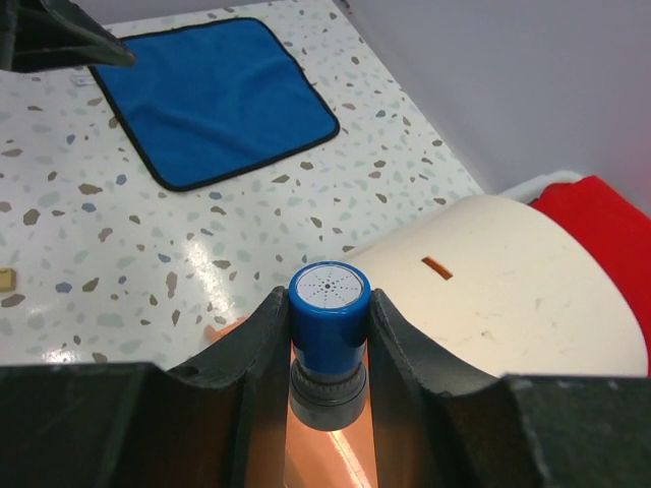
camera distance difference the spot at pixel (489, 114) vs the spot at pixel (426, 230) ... 315 millimetres
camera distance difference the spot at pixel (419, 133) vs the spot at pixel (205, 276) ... 184 millimetres
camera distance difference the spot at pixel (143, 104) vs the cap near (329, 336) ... 417 millimetres
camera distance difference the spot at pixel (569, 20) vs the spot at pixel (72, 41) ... 221 millimetres
